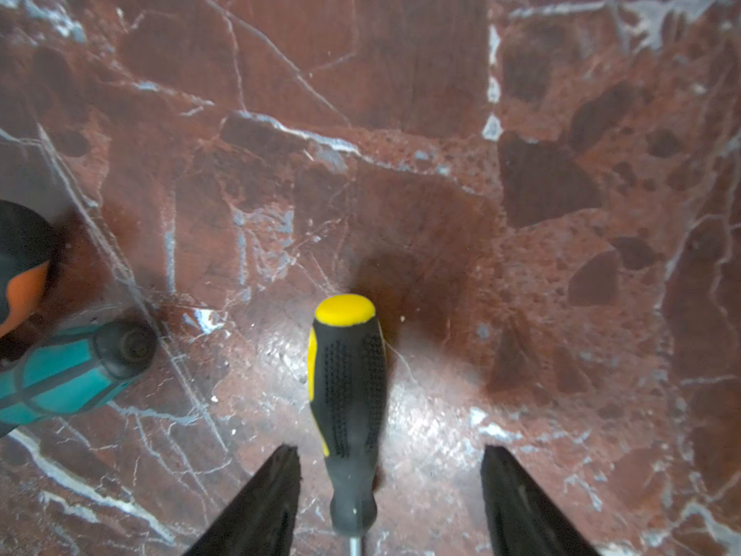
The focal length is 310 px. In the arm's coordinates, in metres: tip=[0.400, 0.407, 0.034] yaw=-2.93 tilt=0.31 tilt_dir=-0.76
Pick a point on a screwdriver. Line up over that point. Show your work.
Screwdriver: at (347, 385)
Going straight down, the gripper lands at: (402, 412)
Gap right in the image ≈ -0.011 m
Gap up in the image ≈ 0.023 m
Image right, in the arm's axes = (cos(yaw), sin(yaw)) = (cos(-2.93), sin(-2.93)) = (-0.978, -0.210)
Image up, in the arm's axes = (-sin(yaw), cos(yaw)) = (0.210, -0.978)
Move = gap right · image right + gap up · image up = -0.011 · (-0.978, -0.210) + 0.023 · (0.210, -0.978) = (0.016, -0.020) m
Goal = tip + move = (0.400, 0.407) + (0.016, -0.020) = (0.416, 0.387) m
Distance to move = √(0.016² + (-0.020)²) = 0.026 m
Lined up already (within 0.02 m)? 0.026 ≥ 0.02, so no
